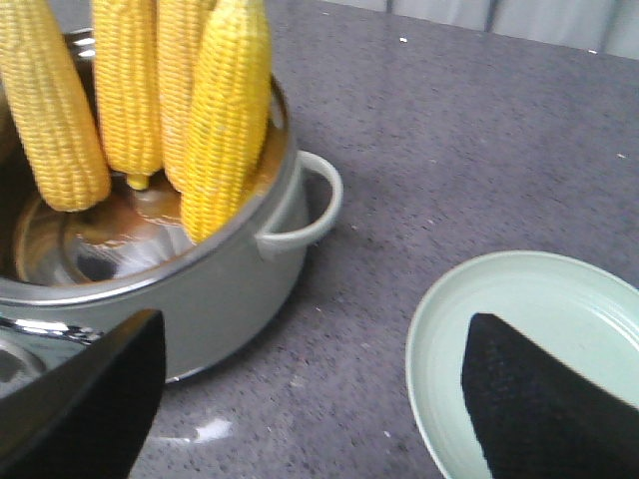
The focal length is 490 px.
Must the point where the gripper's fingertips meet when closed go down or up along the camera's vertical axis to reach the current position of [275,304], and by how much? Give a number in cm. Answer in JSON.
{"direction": "down", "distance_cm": 2.6}

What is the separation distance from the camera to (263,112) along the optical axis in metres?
0.31

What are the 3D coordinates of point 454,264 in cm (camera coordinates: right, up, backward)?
(11.1, -3.4, -41.0)

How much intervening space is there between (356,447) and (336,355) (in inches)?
2.51

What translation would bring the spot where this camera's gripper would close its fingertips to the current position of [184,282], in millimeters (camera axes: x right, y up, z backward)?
(-71, -1, -139)

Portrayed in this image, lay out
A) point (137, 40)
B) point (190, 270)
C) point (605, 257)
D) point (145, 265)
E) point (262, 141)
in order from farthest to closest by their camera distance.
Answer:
point (605, 257) → point (145, 265) → point (137, 40) → point (262, 141) → point (190, 270)

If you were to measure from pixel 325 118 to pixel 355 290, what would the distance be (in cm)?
21.0

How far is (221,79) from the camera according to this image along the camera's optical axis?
28.5 cm

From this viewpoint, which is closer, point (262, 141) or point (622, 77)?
point (262, 141)

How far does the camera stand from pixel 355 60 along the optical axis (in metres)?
0.58

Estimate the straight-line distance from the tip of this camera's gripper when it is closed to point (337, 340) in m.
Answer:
0.26

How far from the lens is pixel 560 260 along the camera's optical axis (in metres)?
0.38

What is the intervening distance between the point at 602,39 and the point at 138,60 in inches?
20.41

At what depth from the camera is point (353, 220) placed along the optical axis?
0.44m

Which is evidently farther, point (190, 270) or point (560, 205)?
point (560, 205)

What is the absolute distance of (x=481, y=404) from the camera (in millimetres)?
101

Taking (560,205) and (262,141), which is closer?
(262,141)

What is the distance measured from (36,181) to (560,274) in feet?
1.27

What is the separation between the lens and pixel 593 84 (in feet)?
1.79

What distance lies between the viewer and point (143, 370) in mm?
93

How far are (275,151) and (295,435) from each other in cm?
18.9

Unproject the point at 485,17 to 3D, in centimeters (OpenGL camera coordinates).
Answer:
(19.9, 24.9, -60.3)

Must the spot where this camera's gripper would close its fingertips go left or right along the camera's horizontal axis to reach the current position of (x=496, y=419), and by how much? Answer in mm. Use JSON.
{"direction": "right", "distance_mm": 33}

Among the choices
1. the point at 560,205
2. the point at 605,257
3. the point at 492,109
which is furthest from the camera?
the point at 492,109

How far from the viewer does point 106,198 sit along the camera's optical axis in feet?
1.26

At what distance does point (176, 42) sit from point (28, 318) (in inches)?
7.38

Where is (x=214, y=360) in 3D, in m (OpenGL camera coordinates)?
(-0.069, -0.089, -0.323)
